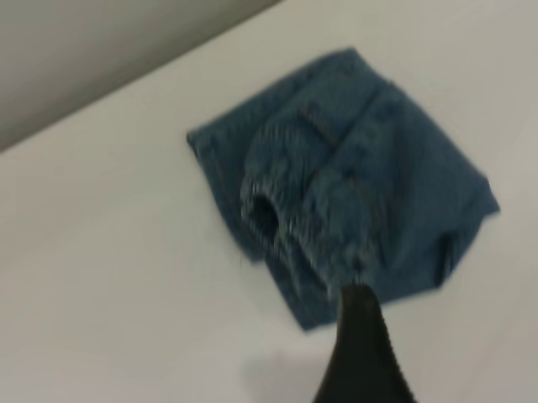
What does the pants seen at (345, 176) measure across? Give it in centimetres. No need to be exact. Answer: 26cm
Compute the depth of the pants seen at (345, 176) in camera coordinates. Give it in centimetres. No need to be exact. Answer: 59cm
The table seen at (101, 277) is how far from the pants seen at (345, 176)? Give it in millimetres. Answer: 301mm
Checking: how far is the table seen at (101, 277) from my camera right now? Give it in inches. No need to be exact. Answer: 23in
